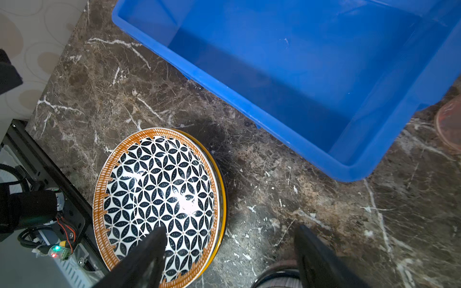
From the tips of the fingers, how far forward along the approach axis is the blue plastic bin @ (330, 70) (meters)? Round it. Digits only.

0.18

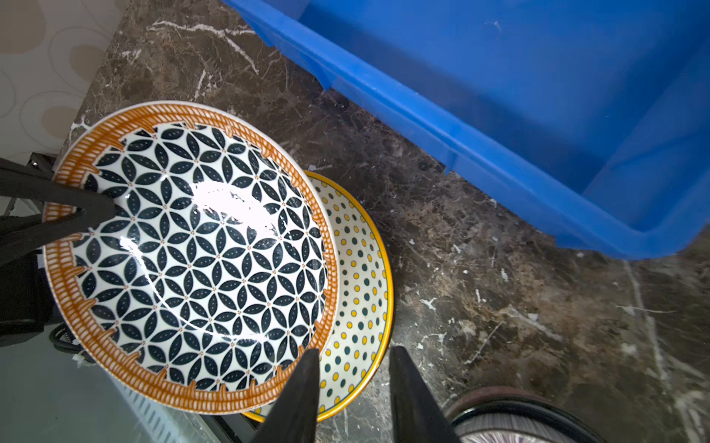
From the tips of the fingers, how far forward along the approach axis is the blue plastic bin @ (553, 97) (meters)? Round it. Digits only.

0.16

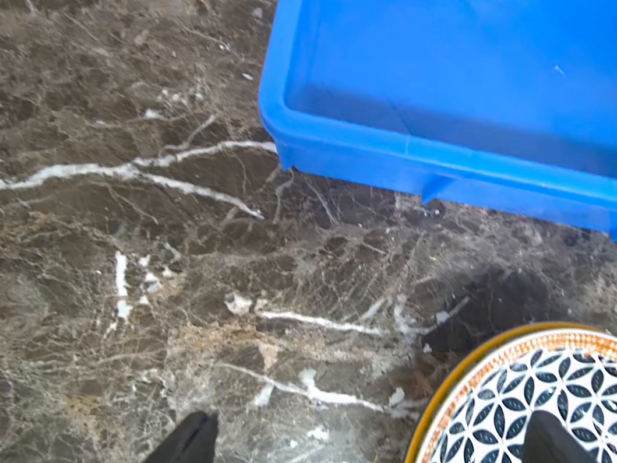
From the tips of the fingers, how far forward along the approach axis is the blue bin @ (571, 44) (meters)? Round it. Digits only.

0.29

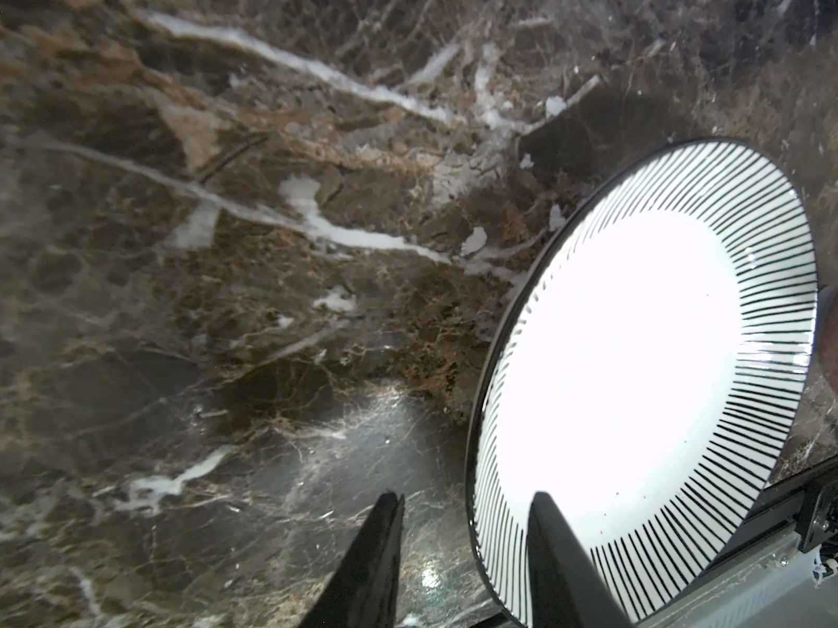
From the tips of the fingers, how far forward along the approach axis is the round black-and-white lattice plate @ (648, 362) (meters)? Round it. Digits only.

0.08

